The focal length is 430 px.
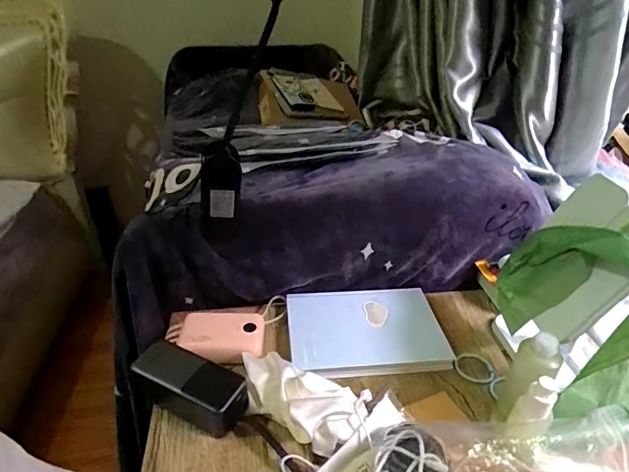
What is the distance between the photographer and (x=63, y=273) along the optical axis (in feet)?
4.831

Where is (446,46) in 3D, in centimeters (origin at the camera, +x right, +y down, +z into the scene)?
(25.2, -36.2, 82.9)

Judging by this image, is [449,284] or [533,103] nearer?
[449,284]

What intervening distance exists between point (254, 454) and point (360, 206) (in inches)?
13.04

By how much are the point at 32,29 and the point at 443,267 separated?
5.531 ft

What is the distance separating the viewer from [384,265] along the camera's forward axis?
0.659m

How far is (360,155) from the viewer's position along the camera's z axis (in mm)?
765

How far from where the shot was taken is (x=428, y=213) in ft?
2.028

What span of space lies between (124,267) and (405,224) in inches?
15.43

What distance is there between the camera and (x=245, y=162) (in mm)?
734

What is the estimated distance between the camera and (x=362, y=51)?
1113mm

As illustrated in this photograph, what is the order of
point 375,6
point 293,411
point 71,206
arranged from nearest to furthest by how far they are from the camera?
point 293,411
point 375,6
point 71,206

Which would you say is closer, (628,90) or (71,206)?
(628,90)

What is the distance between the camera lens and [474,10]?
0.768 metres

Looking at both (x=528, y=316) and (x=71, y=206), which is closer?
(x=528, y=316)

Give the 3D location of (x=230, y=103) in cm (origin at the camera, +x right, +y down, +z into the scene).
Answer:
(-25.5, -40.4, 132.3)

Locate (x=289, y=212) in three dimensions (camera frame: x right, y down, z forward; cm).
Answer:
(-3.4, -3.3, 59.1)

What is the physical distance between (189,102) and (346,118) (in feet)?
1.688

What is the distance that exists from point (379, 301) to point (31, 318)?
1.197 metres

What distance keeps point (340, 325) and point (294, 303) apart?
0.256 feet

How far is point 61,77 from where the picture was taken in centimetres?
163.0

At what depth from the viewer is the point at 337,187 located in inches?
24.36

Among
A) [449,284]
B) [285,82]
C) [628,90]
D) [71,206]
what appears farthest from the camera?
[71,206]
